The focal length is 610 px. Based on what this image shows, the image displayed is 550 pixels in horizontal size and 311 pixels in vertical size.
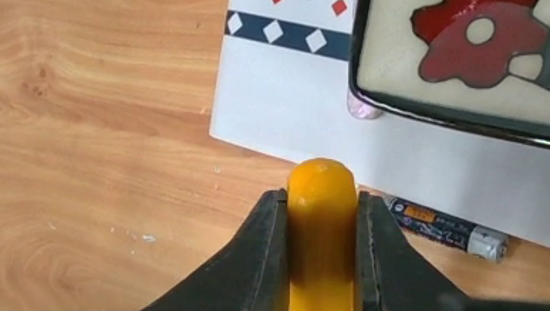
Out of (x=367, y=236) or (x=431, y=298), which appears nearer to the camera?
(x=431, y=298)

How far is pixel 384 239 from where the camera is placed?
10.9cm

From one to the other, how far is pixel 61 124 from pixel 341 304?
0.789ft

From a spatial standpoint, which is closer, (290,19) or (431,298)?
(431,298)

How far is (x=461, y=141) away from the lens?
0.189 metres

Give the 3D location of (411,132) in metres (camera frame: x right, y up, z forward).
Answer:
(0.046, 0.008, 0.200)

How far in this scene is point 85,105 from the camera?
0.322 metres

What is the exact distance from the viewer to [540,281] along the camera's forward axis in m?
0.177

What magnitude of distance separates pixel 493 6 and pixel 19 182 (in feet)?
0.945

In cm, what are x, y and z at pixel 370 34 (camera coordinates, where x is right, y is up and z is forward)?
(3.0, 3.8, 19.0)

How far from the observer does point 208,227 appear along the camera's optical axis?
0.265 metres

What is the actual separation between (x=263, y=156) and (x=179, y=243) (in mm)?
61

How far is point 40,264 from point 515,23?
0.922 feet

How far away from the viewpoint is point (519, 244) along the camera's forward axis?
0.596 ft

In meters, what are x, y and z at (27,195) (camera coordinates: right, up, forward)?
(-0.139, -0.022, 0.355)

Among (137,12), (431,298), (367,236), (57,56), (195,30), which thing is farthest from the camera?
(57,56)

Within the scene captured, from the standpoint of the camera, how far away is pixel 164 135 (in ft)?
0.931

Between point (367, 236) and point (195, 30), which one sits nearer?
point (367, 236)

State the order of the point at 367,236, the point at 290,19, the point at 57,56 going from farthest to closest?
1. the point at 57,56
2. the point at 290,19
3. the point at 367,236

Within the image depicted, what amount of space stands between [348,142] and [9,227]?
240mm

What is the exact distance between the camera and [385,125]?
0.206 meters

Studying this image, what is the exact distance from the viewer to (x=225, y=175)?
259 mm
